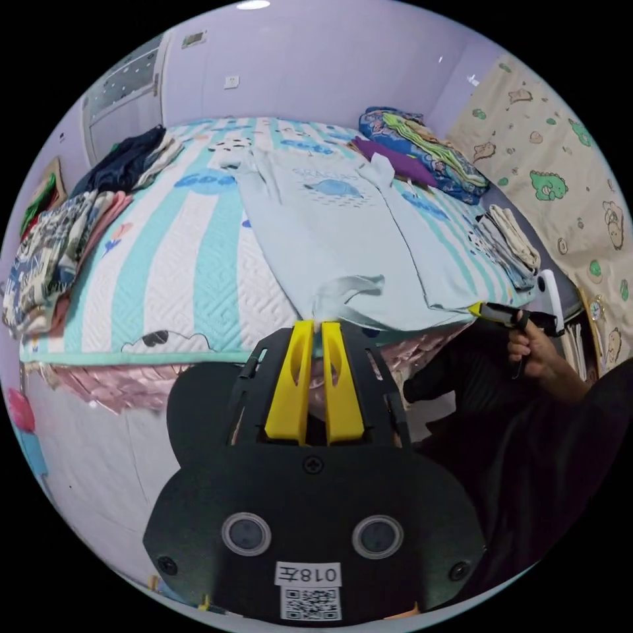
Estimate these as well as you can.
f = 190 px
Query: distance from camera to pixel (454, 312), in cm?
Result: 34 centimeters
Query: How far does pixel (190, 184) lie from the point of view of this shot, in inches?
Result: 12 inches
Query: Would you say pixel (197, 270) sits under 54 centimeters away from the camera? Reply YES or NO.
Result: YES
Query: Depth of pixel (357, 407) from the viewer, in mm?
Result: 71 millimeters
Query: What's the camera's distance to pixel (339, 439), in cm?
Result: 6 centimeters
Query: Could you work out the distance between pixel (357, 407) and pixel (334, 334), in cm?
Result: 5 centimeters
